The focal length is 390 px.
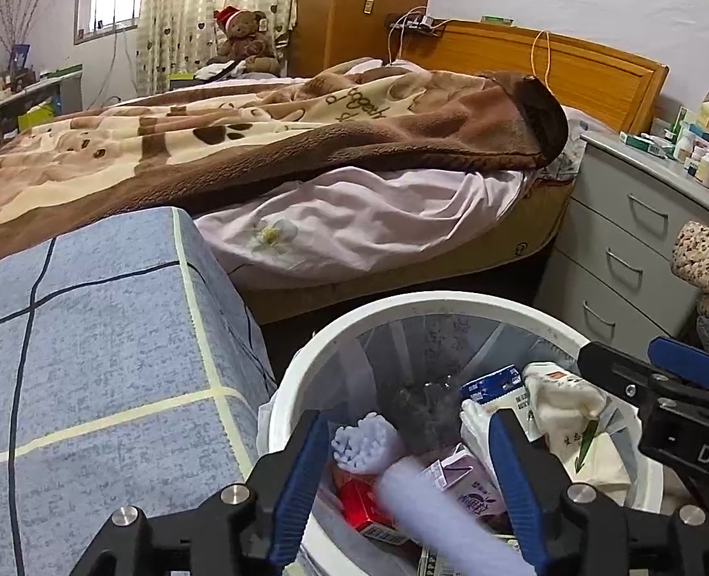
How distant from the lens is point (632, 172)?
61.1 cm

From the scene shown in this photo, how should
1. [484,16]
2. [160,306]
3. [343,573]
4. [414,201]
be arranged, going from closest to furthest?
[343,573] < [160,306] < [414,201] < [484,16]

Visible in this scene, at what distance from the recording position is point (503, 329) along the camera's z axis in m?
0.29

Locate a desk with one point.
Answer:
(66,353)

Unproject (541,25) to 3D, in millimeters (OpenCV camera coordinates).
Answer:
(669, -1045, 1145)

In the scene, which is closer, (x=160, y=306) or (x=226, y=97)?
(x=160, y=306)

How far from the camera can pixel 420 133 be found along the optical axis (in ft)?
2.47

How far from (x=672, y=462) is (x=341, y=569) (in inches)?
5.31

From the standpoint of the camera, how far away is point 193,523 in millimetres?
66

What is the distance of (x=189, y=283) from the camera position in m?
0.30

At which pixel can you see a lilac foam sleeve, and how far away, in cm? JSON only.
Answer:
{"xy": [453, 525], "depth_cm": 18.4}

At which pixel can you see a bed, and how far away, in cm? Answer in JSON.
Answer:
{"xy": [301, 157], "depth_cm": 58.6}

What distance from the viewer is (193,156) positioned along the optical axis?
0.73 meters

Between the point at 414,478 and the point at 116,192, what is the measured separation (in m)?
0.62

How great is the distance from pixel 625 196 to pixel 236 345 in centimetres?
75.7

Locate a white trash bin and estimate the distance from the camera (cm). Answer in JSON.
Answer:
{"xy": [416, 309], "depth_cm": 28.8}

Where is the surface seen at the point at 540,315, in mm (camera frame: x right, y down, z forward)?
(141, 19, 274)

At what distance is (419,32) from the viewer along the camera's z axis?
5.340 ft

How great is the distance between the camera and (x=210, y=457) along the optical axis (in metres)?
0.18

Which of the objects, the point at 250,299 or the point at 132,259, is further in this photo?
the point at 250,299

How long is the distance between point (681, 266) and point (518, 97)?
0.49 metres
